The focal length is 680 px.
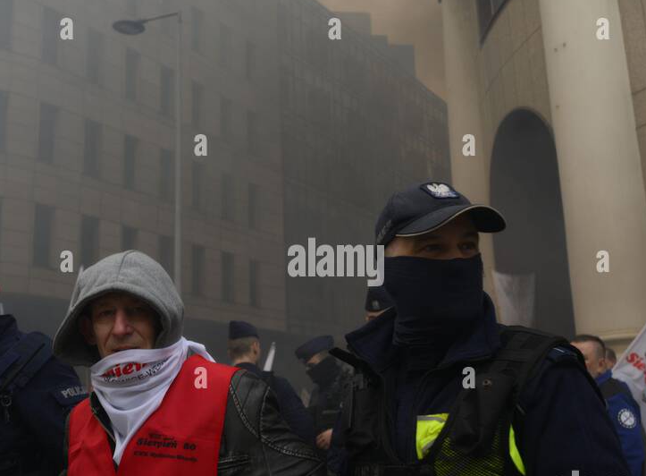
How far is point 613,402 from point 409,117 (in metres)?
44.1

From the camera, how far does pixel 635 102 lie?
9479 mm

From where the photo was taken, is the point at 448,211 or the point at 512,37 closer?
the point at 448,211

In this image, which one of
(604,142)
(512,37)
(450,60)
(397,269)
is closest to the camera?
(397,269)

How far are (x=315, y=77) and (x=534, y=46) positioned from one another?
96.7 ft

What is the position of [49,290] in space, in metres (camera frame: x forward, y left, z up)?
(23.19, 9.21, -1.79)

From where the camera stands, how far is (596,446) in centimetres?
152

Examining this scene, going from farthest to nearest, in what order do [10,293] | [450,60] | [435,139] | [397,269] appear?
[435,139] > [10,293] > [450,60] > [397,269]

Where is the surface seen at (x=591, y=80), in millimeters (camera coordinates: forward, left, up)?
(9631, -3713, 2144)

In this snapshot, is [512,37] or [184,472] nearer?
[184,472]

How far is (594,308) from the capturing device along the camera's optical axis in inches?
358

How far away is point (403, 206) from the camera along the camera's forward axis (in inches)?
77.1

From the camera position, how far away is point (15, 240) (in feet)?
75.1

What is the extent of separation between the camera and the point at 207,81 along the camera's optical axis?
1290 inches

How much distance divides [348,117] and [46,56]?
778 inches

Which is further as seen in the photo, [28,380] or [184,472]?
[28,380]

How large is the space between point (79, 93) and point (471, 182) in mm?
17788

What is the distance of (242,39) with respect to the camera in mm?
35261

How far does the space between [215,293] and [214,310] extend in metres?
0.91

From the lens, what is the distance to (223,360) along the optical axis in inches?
1215

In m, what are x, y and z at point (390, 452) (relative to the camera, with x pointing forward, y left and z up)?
(1.75, -0.18, -0.56)

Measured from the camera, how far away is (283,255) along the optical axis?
114 ft

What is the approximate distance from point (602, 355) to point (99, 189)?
76.8 ft
